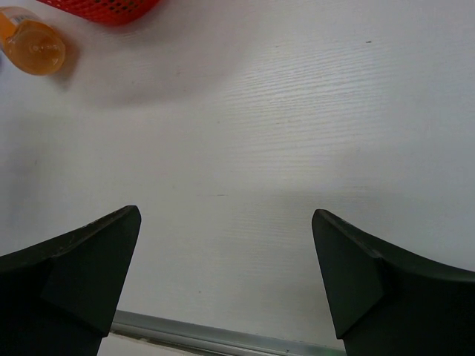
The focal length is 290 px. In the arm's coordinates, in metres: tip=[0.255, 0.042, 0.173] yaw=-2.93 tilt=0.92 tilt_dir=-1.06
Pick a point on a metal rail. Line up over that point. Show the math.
Metal rail: at (223, 342)
Going straight down, the gripper lands at: (288, 195)
Error right in the image ≈ -0.076 m
Error up in the image ≈ -0.178 m
Image right, in the arm's axes = (cos(yaw), sin(yaw)) = (cos(-2.93), sin(-2.93)) = (-0.978, -0.210)
Image up, in the arm's axes = (-sin(yaw), cos(yaw)) = (0.210, -0.978)
Move = error right · image right + error up · image up = -0.076 · (-0.978, -0.210) + (-0.178) · (0.210, -0.978) = (0.037, 0.190) m
Target = tip + move = (0.255, 0.042) + (0.037, 0.190) = (0.292, 0.232) m
Length of the move = √(0.037² + 0.190²) = 0.194 m
Already lined up (within 0.02 m)? 0.194 ≥ 0.02, so no
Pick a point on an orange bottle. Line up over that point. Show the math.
Orange bottle: at (33, 46)
Going straight down, the gripper lands at: (288, 195)
Error right in the image ≈ -0.310 m
Error up in the image ≈ 0.178 m
Image right, in the arm's axes = (cos(yaw), sin(yaw)) = (cos(-2.93), sin(-2.93)) = (-0.978, -0.210)
Image up, in the arm's axes = (-sin(yaw), cos(yaw)) = (0.210, -0.978)
Move = error right · image right + error up · image up = -0.310 · (-0.978, -0.210) + 0.178 · (0.210, -0.978) = (0.341, -0.109) m
Target = tip + move = (0.255, 0.042) + (0.341, -0.109) = (0.596, -0.067) m
Length of the move = √(0.341² + (-0.109)²) = 0.358 m
Already lined up (within 0.02 m)? 0.358 ≥ 0.02, so no
